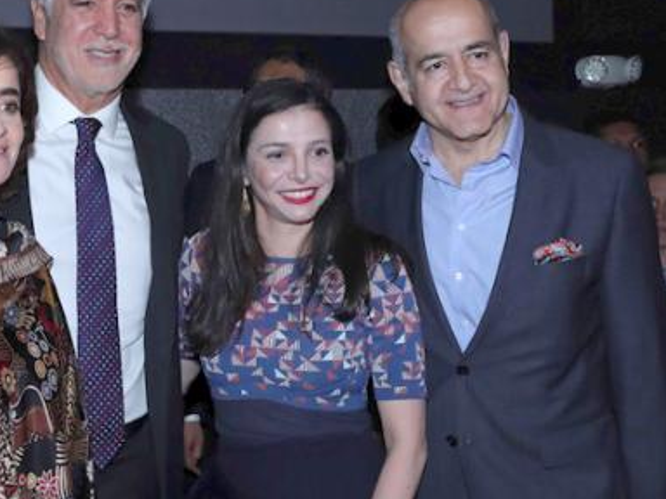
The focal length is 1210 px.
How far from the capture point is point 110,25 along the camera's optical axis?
2.41 meters

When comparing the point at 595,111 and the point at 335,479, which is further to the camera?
the point at 595,111

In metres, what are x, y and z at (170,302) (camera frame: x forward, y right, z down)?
(2.50, -0.34, 0.11)

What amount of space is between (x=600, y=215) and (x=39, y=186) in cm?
109

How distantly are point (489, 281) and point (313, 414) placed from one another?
42 centimetres

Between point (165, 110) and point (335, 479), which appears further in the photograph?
point (165, 110)

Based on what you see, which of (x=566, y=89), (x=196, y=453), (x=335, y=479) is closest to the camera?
(x=335, y=479)

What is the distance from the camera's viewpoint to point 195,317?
7.58ft

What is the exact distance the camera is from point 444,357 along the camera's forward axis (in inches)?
90.8

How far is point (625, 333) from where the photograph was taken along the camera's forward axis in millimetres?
2310

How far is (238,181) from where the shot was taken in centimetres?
233

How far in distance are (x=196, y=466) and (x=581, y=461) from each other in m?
1.05

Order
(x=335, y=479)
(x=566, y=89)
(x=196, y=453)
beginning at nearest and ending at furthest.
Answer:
(x=335, y=479) < (x=196, y=453) < (x=566, y=89)

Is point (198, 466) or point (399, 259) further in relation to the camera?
point (198, 466)

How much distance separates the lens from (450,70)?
2.31m

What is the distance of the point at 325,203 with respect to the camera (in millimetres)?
2298

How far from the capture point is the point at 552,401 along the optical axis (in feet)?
7.50

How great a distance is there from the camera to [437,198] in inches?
94.4

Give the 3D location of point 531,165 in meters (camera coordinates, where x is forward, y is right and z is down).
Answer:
(2.31, 0.37, -0.16)

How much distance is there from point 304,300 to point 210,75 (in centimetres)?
148

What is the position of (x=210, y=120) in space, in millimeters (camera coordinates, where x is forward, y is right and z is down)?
(3478, -353, -373)

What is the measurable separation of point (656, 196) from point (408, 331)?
5.18 feet

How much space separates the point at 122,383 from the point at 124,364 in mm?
63
